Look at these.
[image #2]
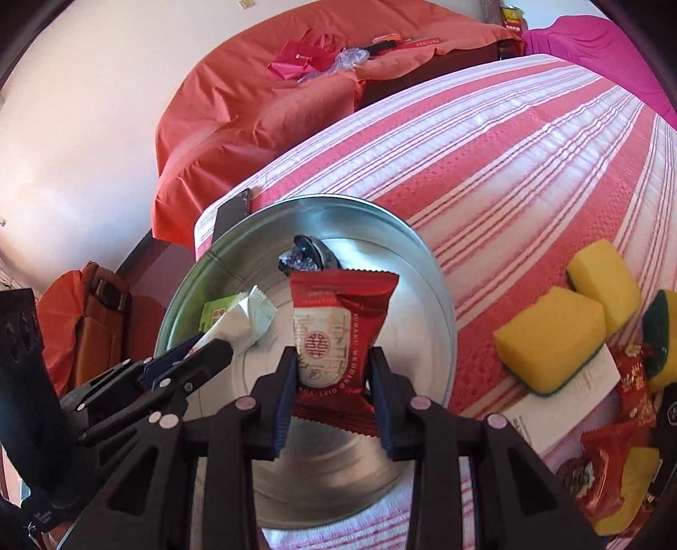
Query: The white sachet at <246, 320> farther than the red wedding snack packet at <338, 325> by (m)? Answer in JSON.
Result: {"estimate_m": 0.046}
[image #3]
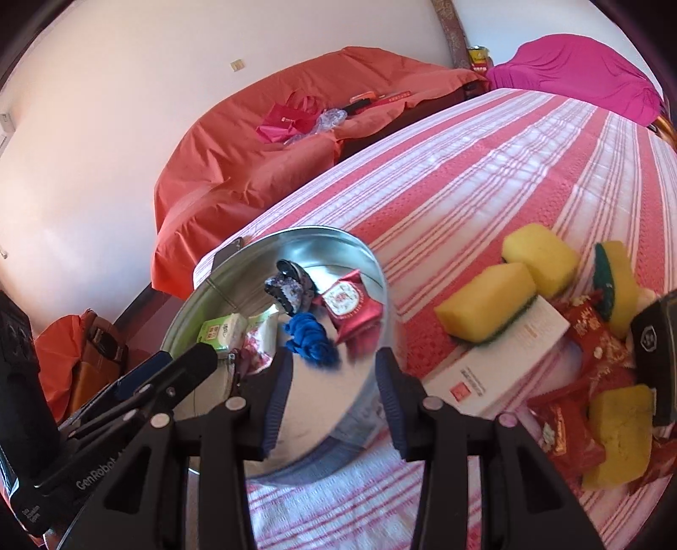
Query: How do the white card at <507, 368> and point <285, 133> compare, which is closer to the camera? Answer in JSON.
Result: {"estimate": "white card at <507, 368>"}
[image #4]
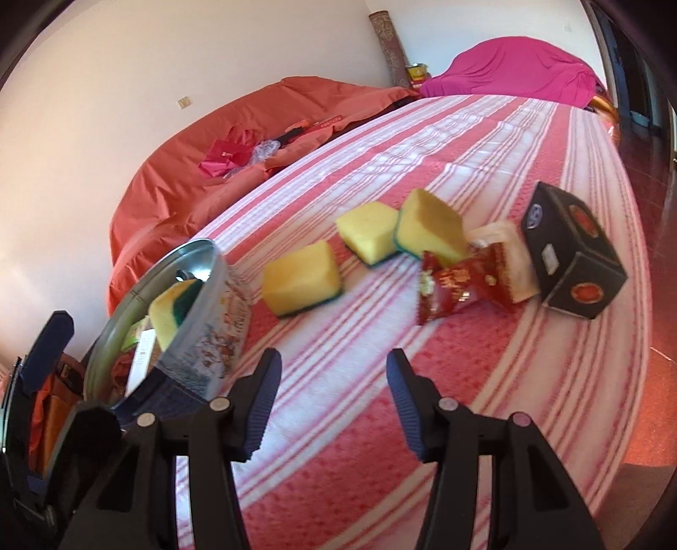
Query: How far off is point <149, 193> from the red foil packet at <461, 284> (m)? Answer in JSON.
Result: {"estimate_m": 1.694}
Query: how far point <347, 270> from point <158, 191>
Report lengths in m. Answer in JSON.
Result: {"estimate_m": 1.542}
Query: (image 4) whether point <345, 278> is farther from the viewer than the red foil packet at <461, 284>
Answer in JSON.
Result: {"estimate": true}
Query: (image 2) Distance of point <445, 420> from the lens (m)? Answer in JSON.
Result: {"estimate_m": 0.065}
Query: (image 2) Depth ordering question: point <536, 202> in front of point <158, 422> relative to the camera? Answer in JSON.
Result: {"estimate": false}
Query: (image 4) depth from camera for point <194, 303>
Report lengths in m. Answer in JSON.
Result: {"estimate_m": 0.198}
